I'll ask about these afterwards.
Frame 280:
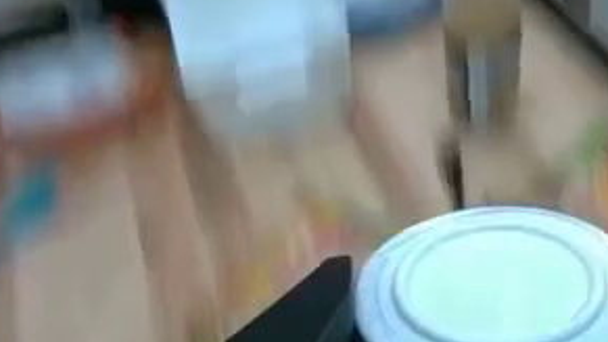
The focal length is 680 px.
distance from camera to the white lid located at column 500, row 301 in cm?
About 9.3 cm
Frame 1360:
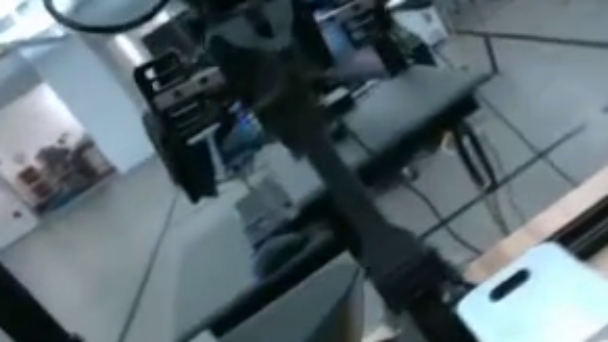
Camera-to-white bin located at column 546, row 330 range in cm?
About 64.2 cm
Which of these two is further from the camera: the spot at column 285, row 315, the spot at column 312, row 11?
The spot at column 312, row 11
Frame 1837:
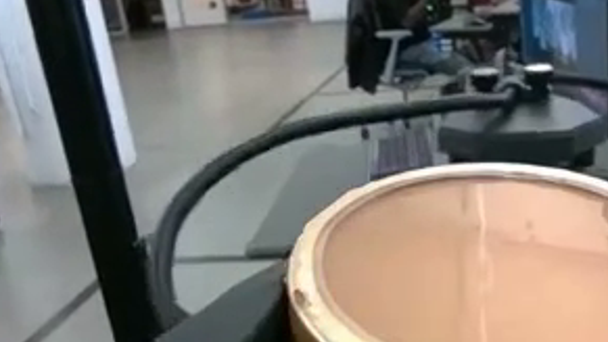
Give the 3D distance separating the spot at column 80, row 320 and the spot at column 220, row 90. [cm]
About 275.3 cm
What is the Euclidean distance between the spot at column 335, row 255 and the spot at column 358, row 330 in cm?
About 1.6 cm
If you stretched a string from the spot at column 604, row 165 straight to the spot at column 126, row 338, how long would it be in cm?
About 81.1 cm
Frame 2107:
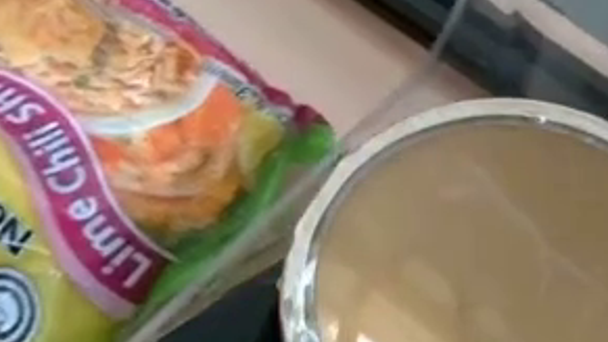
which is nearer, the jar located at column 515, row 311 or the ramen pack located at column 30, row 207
The jar
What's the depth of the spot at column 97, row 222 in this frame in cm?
About 19.4 cm
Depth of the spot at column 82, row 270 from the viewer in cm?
About 19.2 cm
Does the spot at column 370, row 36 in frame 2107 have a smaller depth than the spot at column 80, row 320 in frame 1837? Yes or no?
Yes
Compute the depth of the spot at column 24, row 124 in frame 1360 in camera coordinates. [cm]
About 492.2 cm
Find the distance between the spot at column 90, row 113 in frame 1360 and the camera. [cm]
About 502.5 cm
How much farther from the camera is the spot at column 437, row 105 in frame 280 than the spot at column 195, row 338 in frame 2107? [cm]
49.0 cm
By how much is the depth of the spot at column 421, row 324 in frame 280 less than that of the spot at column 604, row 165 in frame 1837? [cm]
100.9 cm
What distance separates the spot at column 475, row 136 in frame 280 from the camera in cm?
About 53.6 cm
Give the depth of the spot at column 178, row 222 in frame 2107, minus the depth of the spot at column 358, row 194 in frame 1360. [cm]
-64.1 cm
